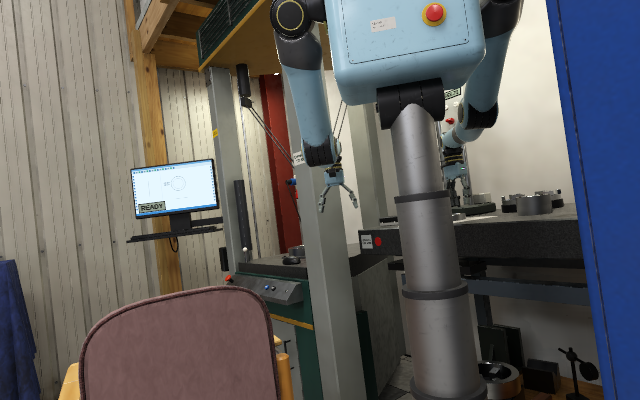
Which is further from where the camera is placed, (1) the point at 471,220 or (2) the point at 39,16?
(2) the point at 39,16

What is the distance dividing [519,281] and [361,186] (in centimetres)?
127.1

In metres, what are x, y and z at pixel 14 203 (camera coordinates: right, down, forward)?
(-1.789, 0.021, 2.246)

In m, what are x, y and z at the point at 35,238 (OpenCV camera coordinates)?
(-1.697, 0.230, 2.288)

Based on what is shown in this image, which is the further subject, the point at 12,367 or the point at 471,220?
the point at 12,367

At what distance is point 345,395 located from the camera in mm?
1484

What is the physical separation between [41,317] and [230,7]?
2.07m

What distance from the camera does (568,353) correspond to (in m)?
1.35

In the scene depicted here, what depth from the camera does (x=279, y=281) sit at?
5.599 feet

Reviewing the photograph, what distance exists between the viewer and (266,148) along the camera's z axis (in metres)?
3.28

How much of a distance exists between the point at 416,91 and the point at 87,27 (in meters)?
2.65

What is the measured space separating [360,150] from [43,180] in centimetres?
194.3

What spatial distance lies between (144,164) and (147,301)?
6.857ft

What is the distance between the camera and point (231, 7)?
1.87 meters

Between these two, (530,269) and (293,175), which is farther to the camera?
(293,175)

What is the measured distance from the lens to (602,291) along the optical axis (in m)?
0.45

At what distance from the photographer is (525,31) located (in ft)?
5.56

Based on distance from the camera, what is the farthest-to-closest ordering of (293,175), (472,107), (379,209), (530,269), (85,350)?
(293,175), (379,209), (530,269), (472,107), (85,350)

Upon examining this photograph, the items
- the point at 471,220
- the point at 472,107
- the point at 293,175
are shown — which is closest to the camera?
the point at 472,107

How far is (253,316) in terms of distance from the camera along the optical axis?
94.3 centimetres

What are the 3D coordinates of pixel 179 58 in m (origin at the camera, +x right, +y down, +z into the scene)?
(-1.048, -1.056, 2.860)

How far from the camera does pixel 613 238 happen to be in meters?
0.43

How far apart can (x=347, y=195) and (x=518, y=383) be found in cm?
163.1
